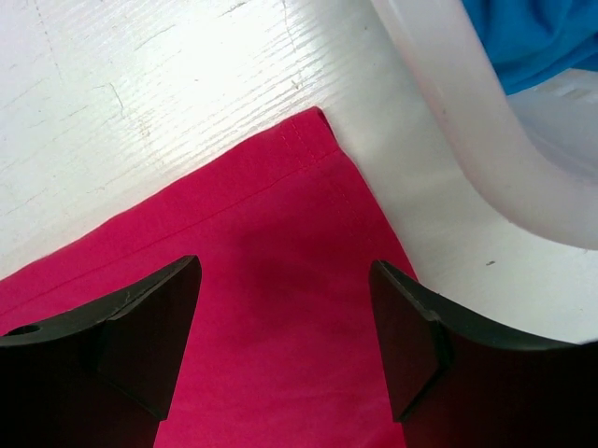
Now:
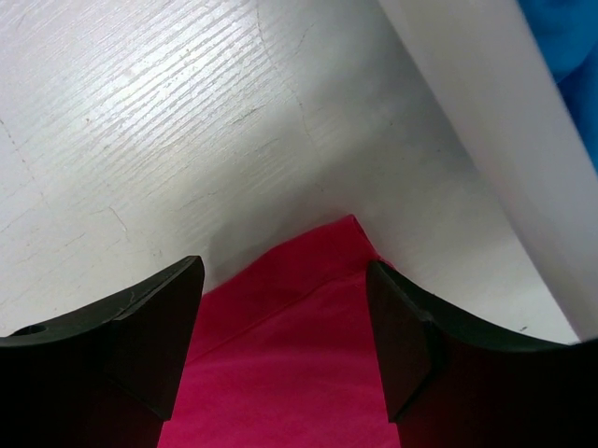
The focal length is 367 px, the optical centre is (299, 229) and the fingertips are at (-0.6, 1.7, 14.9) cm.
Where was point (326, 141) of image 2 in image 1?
[304, 39]
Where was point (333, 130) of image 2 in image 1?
[311, 29]
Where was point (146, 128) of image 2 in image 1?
[148, 10]
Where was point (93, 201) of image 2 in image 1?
[97, 75]
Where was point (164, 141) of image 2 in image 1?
[163, 24]
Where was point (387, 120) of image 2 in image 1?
[362, 25]
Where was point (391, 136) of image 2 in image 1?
[362, 40]
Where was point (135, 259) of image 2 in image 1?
[127, 137]
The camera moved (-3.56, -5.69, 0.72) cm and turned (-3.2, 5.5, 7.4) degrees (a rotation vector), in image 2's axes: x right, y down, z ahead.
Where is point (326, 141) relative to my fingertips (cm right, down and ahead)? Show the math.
Same point in image 1: (304, 39)
Lens distortion: small
Corrected for the turn = (304, 39) rotated by (3.2, -5.5, -7.4) degrees = (242, 14)
Disparity in y = 14 - 141 = -127 px
Pixels from centre = 14 - 229 = -215 px
Depth = (focal length · move down - pixels from centre · move ahead) / disparity = (367 · (-5.69) - (-215) · 0.72) / (-127) = (-2088.23 - (-154.8)) / (-127) = -1933.43 / (-127) = 15.2 cm
Right of the camera = (x - centre x) · depth / focal length = (326 - 299) · 15.2 / 367 = 1.1 cm
Down from the camera = (y - centre y) · depth / focal length = (141 - 229) · 15.2 / 367 = -3.6 cm
Offset = (right, down, depth) - fingertips = (1.1, -3.6, 15.2) - (-0.6, 1.7, 14.9) = (1.7, -5.3, 0.3) cm
Between the fingers? no
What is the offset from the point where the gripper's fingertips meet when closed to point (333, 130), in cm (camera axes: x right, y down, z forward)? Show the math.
Same point in image 1: (311, 29)
Lens distortion: small
Corrected for the turn = (311, 29) rotated by (3.2, -5.5, -7.4) degrees = (247, 3)
Disparity in y = 3 - 130 = -127 px
Pixels from centre = 3 - 229 = -226 px
Depth = (focal length · move down - pixels from centre · move ahead) / disparity = (367 · (-5.69) - (-226) · 0.72) / (-127) = (-2088.23 - (-162.72)) / (-127) = -1925.51 / (-127) = 15.2 cm
Right of the camera = (x - centre x) · depth / focal length = (333 - 299) · 15.2 / 367 = 1.4 cm
Down from the camera = (y - centre y) · depth / focal length = (130 - 229) · 15.2 / 367 = -4.1 cm
Offset = (right, down, depth) - fingertips = (1.4, -4.1, 15.2) - (-0.6, 1.7, 14.9) = (2.0, -5.8, 0.3) cm
Between the fingers? no
